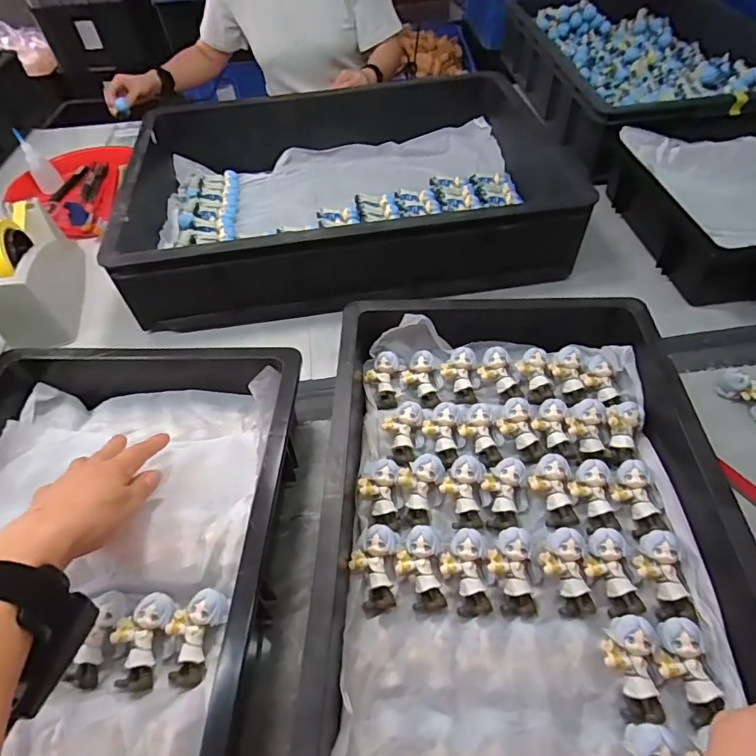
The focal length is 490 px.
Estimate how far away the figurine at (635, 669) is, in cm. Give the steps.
Edges: (625, 615), (636, 723)
Actual span ~ 7.7 cm
Span in the image = sqrt((636 - 625)**2 + (723 - 615)**2) = 109 px
Depth = focal length * actual span / span in the image = 490 * 7.7 / 109 = 34.6 cm
